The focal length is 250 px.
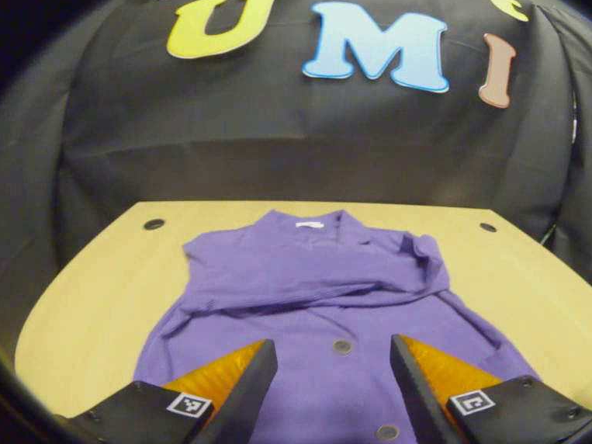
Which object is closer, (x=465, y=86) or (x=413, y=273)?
(x=413, y=273)

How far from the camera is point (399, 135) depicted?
1.990ft

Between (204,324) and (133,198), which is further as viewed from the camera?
(133,198)

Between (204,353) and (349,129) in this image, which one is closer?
(204,353)

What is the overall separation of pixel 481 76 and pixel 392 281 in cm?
75.1

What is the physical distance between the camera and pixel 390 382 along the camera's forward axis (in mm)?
205

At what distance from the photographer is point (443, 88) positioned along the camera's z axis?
1.681ft

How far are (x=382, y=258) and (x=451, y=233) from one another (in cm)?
31.8

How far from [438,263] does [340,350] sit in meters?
0.209

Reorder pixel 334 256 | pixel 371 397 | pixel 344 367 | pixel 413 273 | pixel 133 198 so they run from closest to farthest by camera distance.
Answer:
1. pixel 371 397
2. pixel 344 367
3. pixel 413 273
4. pixel 334 256
5. pixel 133 198

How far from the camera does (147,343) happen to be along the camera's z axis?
0.244 m

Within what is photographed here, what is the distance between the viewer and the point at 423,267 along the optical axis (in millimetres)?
353

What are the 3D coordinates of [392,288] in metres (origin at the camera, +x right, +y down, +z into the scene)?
(0.136, 0.108, 0.323)

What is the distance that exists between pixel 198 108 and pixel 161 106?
13.2 cm

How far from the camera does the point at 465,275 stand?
1.256ft

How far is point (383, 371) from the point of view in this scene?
0.220 m

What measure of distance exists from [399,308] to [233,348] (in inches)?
9.23

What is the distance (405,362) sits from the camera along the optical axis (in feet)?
0.318

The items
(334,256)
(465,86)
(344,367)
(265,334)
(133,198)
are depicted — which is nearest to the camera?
(344,367)

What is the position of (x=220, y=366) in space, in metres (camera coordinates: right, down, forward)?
(-0.043, 0.083, 0.104)

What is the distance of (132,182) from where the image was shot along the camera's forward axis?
69.8 centimetres

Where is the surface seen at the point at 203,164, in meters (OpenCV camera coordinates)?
(-0.271, -0.189, 0.667)

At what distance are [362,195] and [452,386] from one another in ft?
2.243
